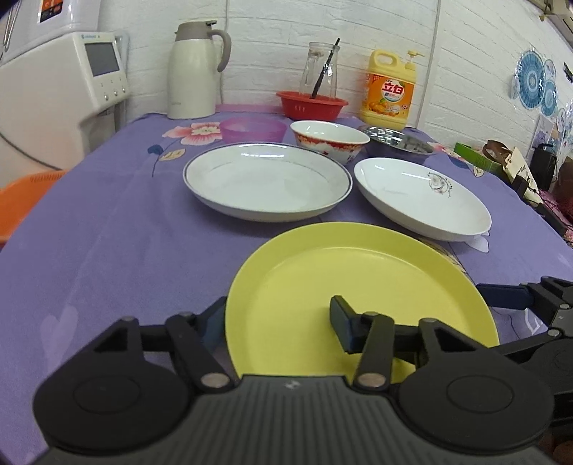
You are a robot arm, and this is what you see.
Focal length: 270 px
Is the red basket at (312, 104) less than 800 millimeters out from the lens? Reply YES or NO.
YES
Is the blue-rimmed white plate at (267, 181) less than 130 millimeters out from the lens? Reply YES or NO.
NO
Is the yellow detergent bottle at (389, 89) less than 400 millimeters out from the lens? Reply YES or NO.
NO
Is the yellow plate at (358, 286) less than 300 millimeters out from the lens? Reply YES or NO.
YES
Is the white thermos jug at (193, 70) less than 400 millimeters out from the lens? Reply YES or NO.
NO
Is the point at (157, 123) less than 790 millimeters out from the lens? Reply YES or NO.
YES
